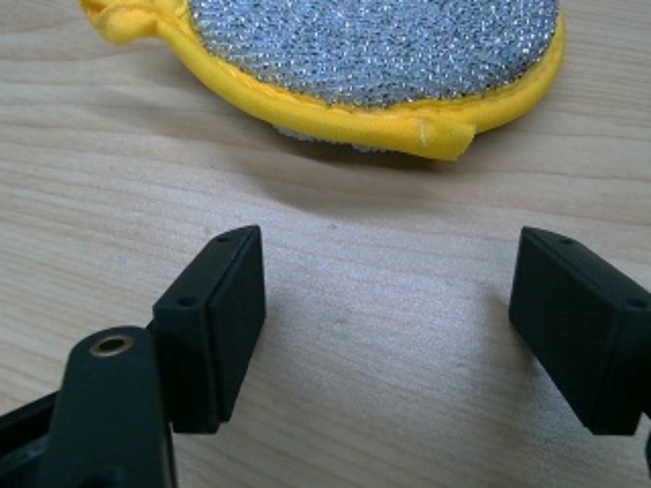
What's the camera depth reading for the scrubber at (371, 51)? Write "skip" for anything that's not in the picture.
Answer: 0.112 m
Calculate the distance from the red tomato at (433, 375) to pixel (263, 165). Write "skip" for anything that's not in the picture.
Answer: skip
